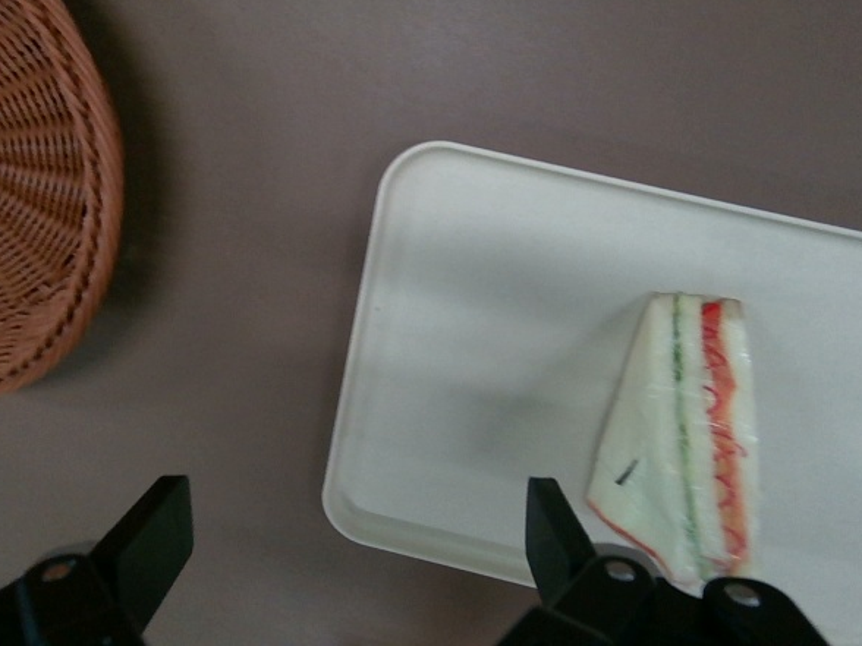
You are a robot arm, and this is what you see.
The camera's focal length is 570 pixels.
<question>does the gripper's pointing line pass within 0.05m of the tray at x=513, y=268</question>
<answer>no</answer>
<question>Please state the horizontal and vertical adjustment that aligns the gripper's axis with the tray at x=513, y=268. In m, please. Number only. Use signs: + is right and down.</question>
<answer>0.076, -0.043</answer>
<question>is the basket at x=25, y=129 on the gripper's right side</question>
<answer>no</answer>
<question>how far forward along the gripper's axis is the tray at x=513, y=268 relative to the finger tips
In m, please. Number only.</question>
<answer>0.175</answer>
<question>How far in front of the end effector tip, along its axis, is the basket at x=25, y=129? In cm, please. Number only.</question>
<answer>18.8</answer>
